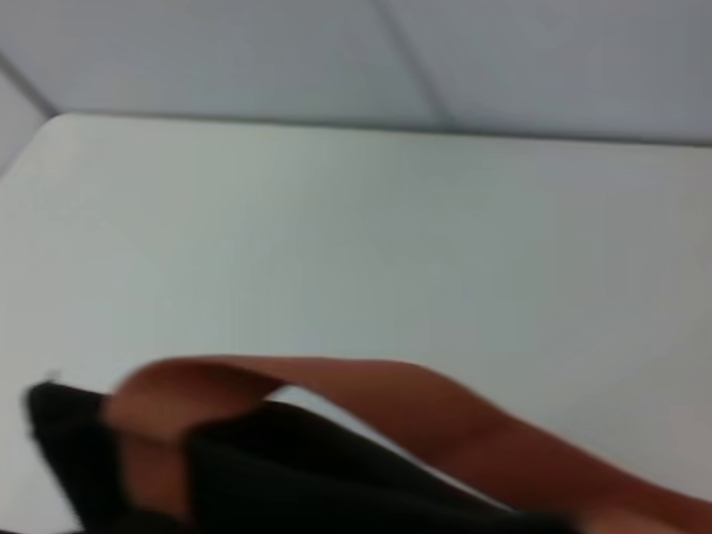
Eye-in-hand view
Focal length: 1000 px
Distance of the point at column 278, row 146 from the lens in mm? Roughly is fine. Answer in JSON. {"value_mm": 636}
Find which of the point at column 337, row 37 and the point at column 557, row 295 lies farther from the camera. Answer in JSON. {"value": "point at column 337, row 37"}
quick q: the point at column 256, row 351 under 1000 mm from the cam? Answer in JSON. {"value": true}
